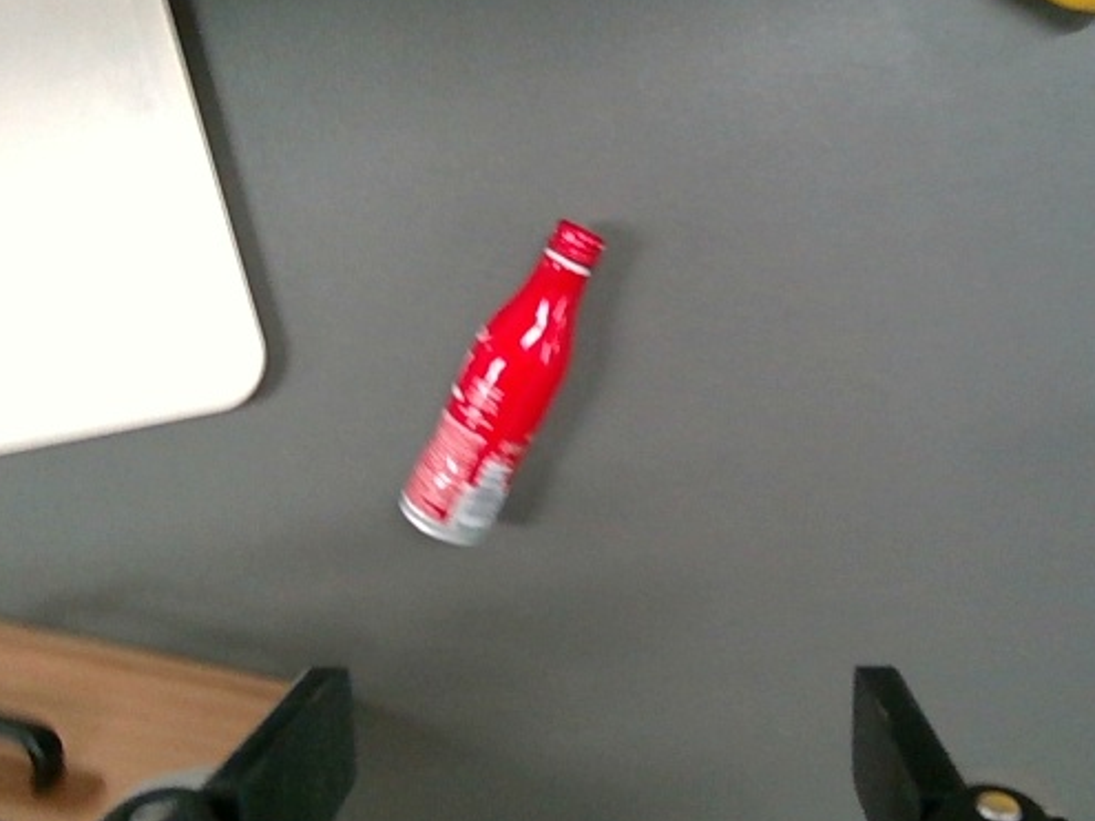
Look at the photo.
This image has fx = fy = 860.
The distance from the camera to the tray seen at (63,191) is 48.5 cm.
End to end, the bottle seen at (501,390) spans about 19.0 cm.
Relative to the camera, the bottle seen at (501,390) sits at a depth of 45.4 cm.
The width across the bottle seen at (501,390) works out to 5.2 cm.
